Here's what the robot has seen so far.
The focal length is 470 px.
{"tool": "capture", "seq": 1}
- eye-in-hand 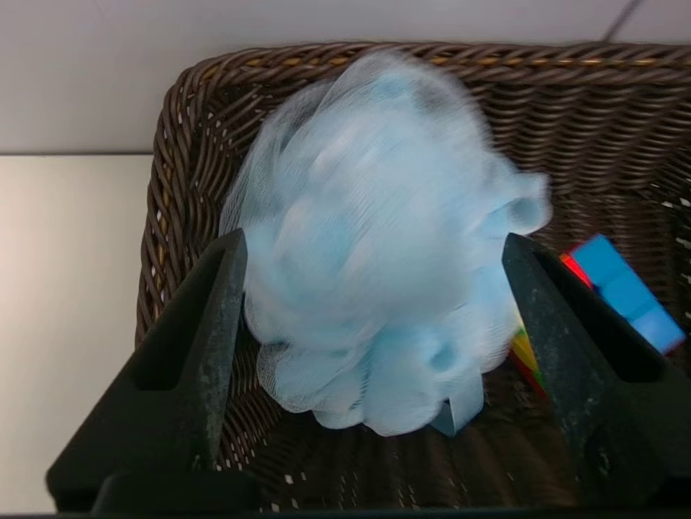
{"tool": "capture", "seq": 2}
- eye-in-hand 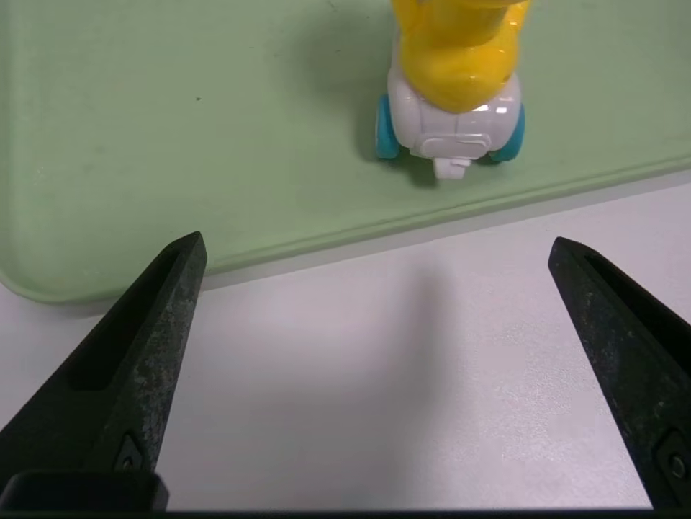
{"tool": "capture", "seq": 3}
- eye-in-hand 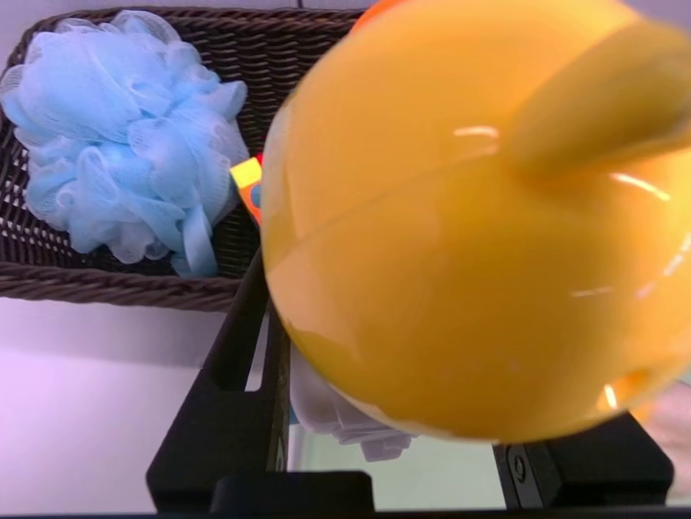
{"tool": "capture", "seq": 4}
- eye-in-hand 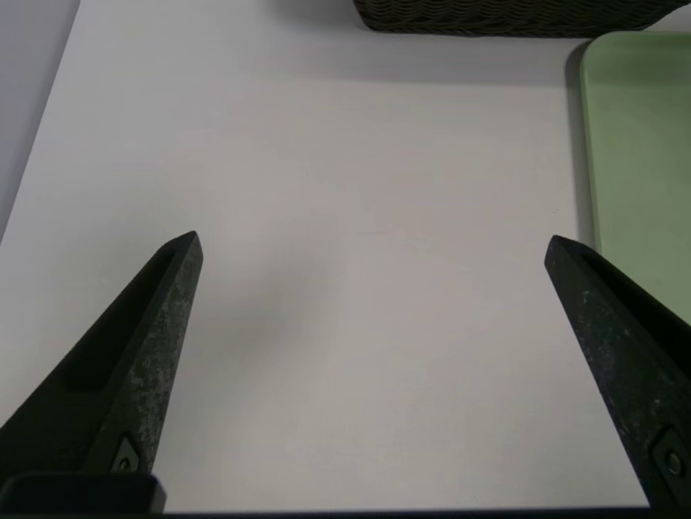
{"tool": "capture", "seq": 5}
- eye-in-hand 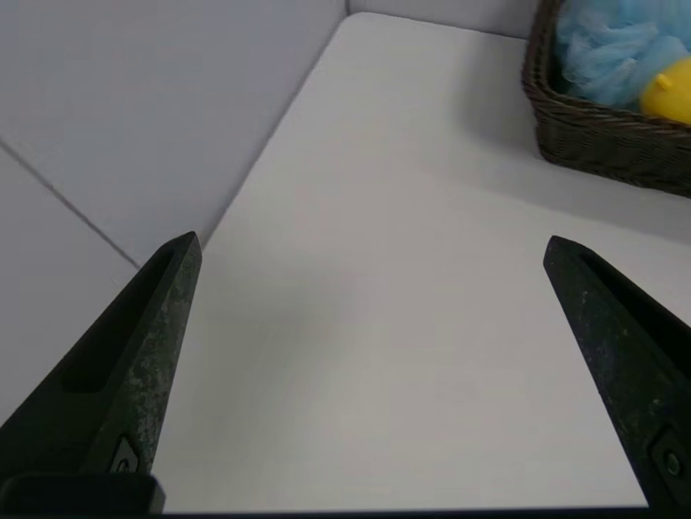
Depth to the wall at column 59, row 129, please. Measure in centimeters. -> About 25.4 cm.
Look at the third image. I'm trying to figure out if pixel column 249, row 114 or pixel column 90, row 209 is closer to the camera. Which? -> Pixel column 90, row 209 is nearer.
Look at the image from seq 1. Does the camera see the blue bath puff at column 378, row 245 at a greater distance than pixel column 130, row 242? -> No
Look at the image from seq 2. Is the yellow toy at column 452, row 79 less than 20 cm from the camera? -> Yes
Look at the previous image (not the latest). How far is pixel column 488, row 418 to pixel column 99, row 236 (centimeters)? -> 29.8 cm
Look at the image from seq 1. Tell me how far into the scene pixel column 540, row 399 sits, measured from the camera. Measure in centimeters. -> Its depth is about 25.7 cm.
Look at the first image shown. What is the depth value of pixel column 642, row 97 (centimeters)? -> It's roughly 20.2 cm from the lens.
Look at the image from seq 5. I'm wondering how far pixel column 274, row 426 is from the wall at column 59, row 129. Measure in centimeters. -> Straight line: 24.1 cm.
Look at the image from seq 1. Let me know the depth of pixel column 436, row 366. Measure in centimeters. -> The camera is 16.4 cm from pixel column 436, row 366.
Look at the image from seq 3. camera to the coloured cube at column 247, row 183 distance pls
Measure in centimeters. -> Depth: 28.1 cm.
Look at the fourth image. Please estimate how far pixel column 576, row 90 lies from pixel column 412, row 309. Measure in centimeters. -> About 21.9 cm, straight-line.
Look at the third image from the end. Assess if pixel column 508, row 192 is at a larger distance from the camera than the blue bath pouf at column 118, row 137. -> No
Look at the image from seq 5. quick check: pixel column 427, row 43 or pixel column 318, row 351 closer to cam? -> Closer: pixel column 318, row 351
